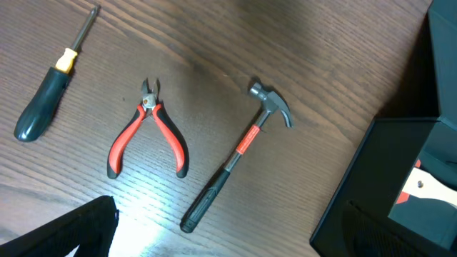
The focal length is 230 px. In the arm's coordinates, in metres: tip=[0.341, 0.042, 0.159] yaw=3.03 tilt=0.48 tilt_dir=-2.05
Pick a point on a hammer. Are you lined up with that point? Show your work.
Hammer: pixel (273, 103)
Going straight down, the gripper lands at: (201, 156)
Error right in the image ≈ 0.081 m
Error up in the image ≈ 0.061 m
Image right, in the arm's axes = (cos(yaw), sin(yaw)) = (cos(3.03), sin(3.03)) = (-0.994, 0.111)
Image up, in the arm's axes = (-sin(yaw), cos(yaw)) = (-0.111, -0.994)
Move = error right × image right + error up × image up = 0.081 × (-0.994, 0.111) + 0.061 × (-0.111, -0.994) = (-0.087, -0.052) m
Goal = tip + move = (0.341, 0.042) + (-0.087, -0.052) = (0.254, -0.010) m
Length of the move = √((-0.087)² + (-0.052)²) = 0.101 m
Lined up (within 0.02 m)? 0.101 ≥ 0.02, so no
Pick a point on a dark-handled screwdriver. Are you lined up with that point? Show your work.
Dark-handled screwdriver: pixel (37, 115)
Going straight down, the gripper lands at: (201, 156)
Error right in the image ≈ -0.157 m
Error up in the image ≈ 0.044 m
Image right, in the arm's axes = (cos(yaw), sin(yaw)) = (cos(3.03), sin(3.03)) = (-0.994, 0.111)
Image up, in the arm's axes = (-sin(yaw), cos(yaw)) = (-0.111, -0.994)
Move = error right × image right + error up × image up = -0.157 × (-0.994, 0.111) + 0.044 × (-0.111, -0.994) = (0.151, -0.061) m
Goal = tip + move = (0.341, 0.042) + (0.151, -0.061) = (0.492, -0.019) m
Length of the move = √(0.151² + (-0.061)²) = 0.163 m
Lined up (within 0.02 m)? 0.163 ≥ 0.02, so no
